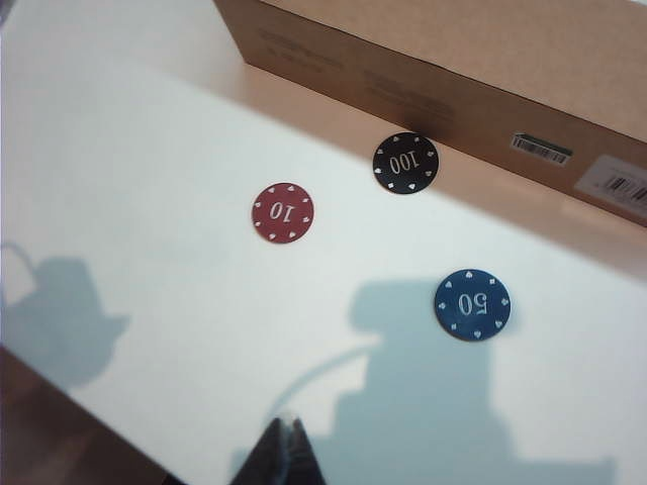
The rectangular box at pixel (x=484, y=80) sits 8 in from the camera.
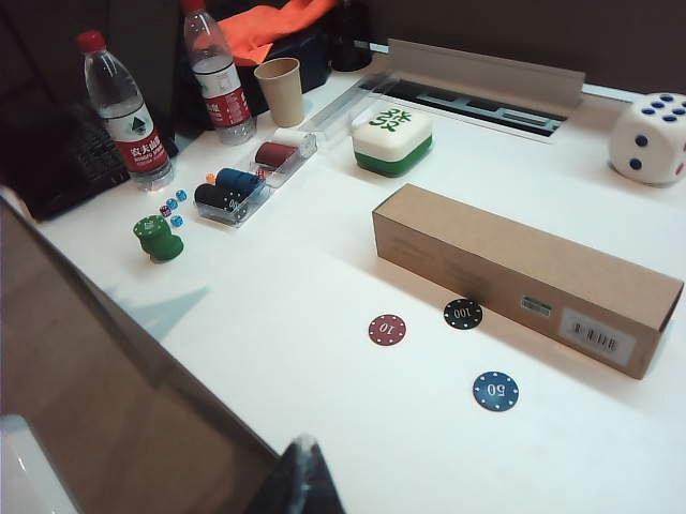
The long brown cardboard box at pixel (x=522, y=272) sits 17 in from the camera.
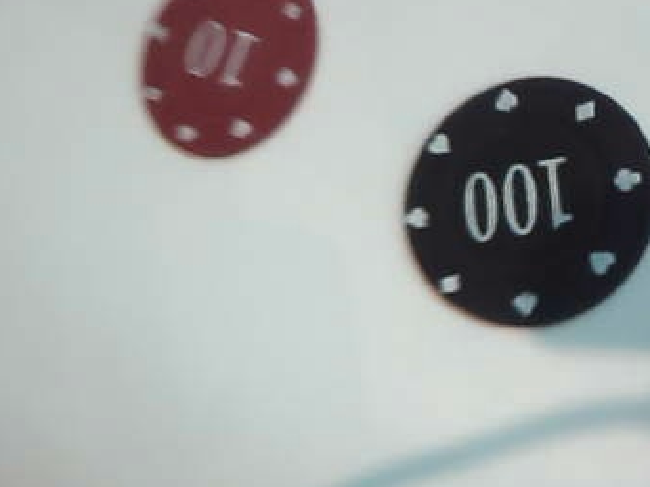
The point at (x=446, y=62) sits 6 in from the camera.
